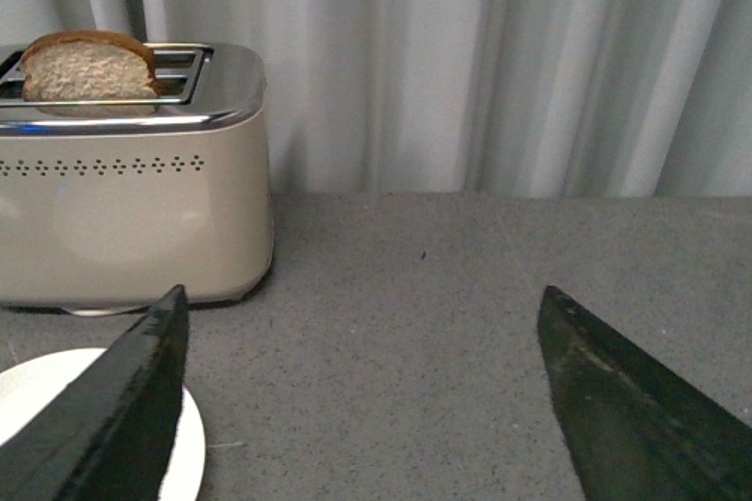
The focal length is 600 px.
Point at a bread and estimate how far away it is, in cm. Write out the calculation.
Location: (83, 65)
Edge pixels: (20, 67), (152, 64)
Apparent span = sqrt((152 - 20)^2 + (67 - 64)^2) = 132 px
Real span ≈ 9.1 cm
Distance from the camera = focal length * real span / apparent span = 600 * 9.1 / 132 = 41.4 cm
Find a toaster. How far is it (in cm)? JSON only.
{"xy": [86, 208], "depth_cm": 43.0}
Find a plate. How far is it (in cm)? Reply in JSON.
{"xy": [3, 403], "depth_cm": 41.1}
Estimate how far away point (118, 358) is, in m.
0.079
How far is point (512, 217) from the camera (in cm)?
61.3
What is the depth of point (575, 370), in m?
0.087
